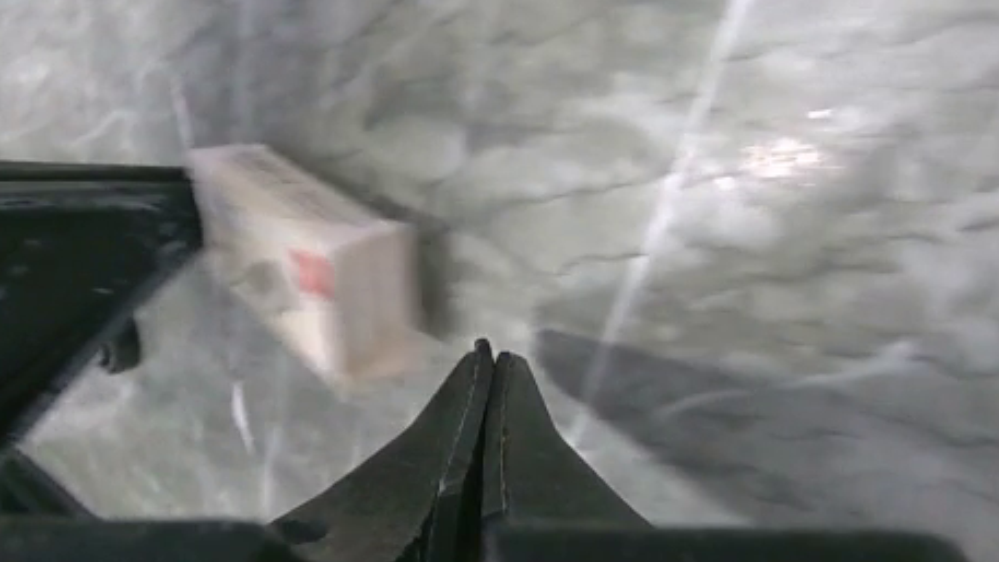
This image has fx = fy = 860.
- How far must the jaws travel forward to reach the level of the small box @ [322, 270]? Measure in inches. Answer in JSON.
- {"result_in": 0.6}
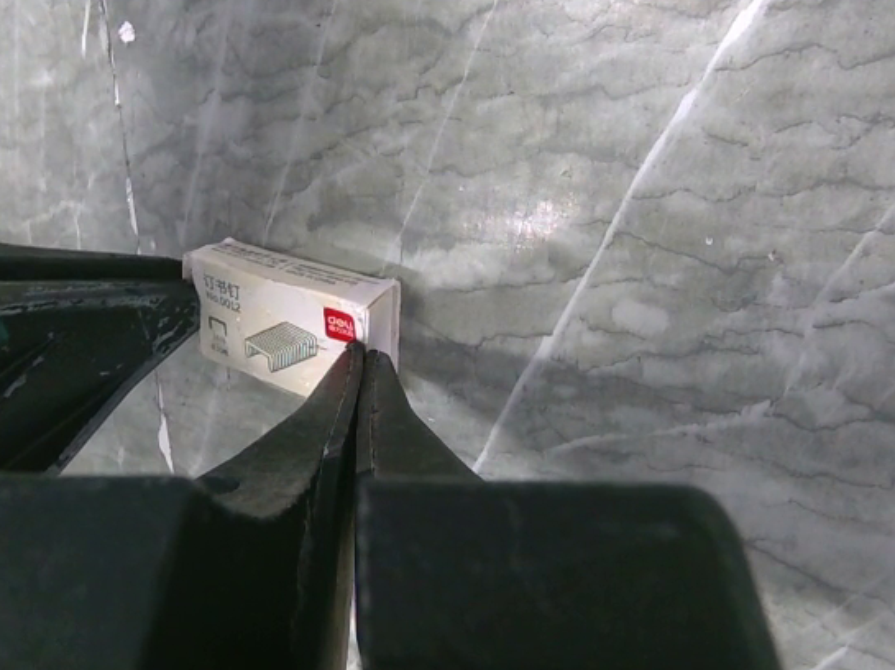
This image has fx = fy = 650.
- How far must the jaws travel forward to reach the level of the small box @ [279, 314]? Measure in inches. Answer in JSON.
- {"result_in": 0.5}
